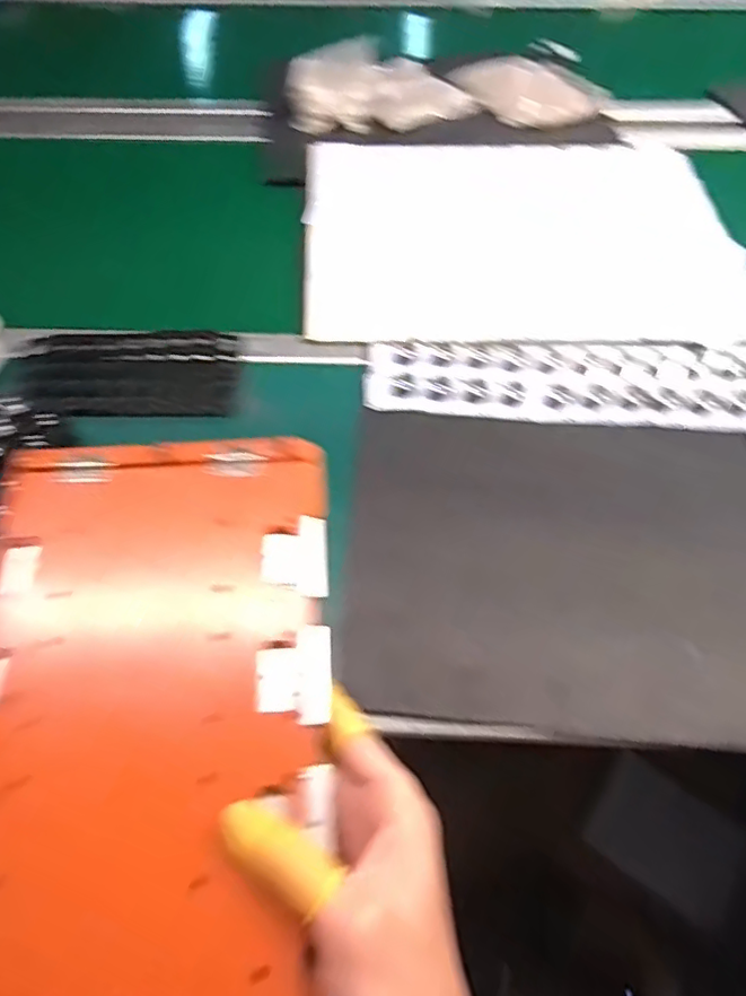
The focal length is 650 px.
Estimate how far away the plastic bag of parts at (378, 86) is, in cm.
92.7
